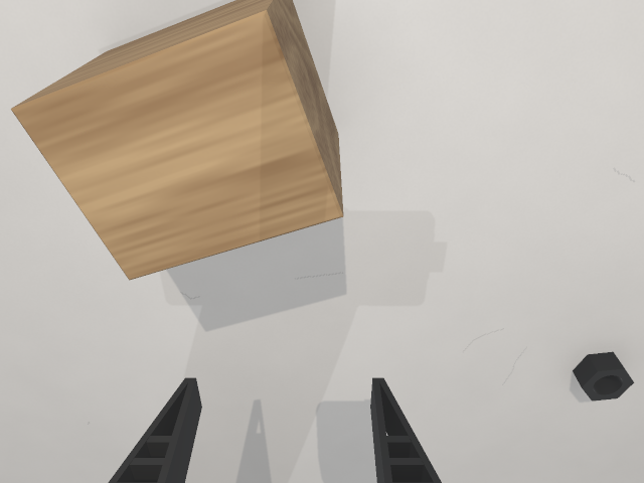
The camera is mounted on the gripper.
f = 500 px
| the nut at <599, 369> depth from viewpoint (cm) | 21 |
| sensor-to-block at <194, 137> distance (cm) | 11 |
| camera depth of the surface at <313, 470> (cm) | 27 |
